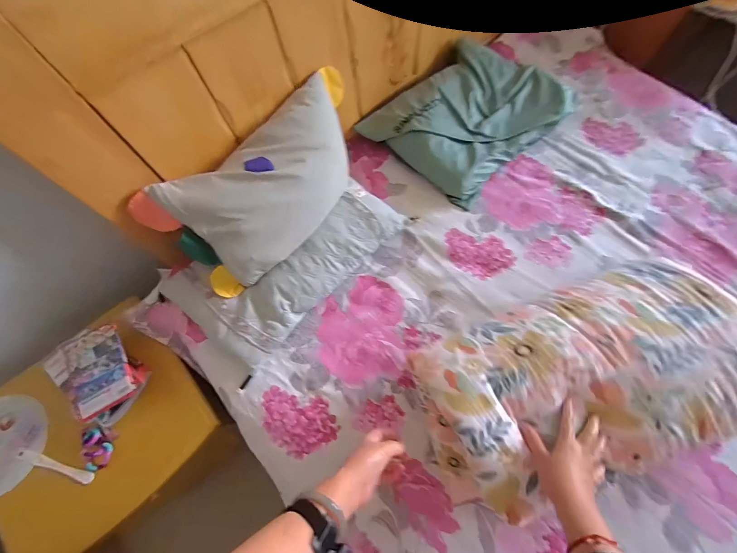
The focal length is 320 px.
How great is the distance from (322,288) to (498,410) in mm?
413

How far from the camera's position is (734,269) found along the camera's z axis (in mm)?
726

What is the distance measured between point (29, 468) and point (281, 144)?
821 millimetres

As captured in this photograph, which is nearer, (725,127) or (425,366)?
(425,366)

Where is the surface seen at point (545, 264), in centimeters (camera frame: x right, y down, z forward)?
(42.3, -2.9, 75.5)

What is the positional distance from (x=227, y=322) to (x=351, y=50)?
2.101 feet

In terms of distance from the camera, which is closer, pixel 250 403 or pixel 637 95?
pixel 250 403

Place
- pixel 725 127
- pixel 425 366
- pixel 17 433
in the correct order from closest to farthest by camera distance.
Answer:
1. pixel 425 366
2. pixel 17 433
3. pixel 725 127

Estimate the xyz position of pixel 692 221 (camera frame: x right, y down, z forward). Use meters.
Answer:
(0.845, -0.143, 0.821)

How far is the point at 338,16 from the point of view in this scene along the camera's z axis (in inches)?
24.65

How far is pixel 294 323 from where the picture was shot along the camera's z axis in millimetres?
690

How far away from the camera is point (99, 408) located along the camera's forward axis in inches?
23.84

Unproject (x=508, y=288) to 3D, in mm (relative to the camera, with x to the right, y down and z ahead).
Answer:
(315, 27, 711)

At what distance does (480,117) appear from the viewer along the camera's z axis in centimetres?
85.4

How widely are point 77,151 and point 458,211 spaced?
74.3 cm

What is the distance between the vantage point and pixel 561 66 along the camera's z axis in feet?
3.26

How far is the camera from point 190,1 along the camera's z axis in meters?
0.47

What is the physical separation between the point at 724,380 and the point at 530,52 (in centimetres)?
102.8

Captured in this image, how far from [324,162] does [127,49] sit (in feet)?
1.11

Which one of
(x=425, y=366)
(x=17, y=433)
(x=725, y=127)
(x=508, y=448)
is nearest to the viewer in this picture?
(x=508, y=448)

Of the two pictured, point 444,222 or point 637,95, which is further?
point 637,95

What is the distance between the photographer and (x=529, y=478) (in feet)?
1.55

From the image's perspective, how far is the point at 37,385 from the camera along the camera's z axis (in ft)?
2.35
